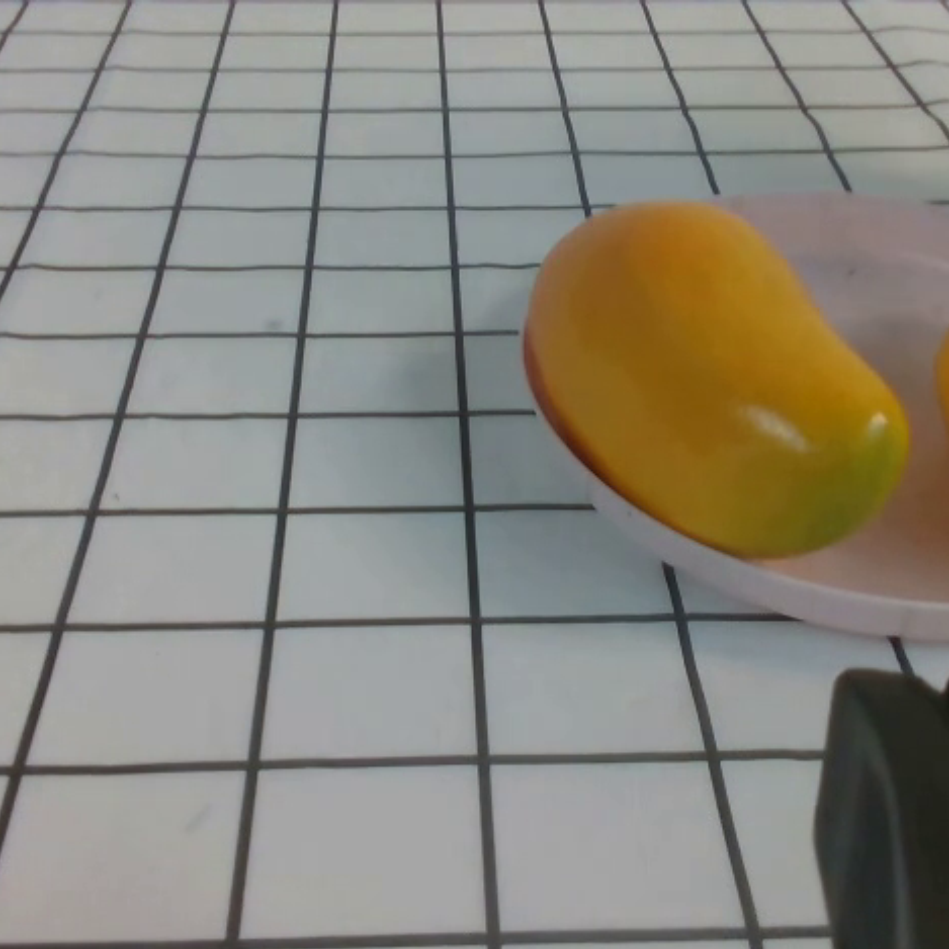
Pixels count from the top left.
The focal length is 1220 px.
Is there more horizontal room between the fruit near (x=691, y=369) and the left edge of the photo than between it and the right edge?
yes

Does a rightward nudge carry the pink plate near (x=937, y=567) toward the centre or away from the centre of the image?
away from the centre

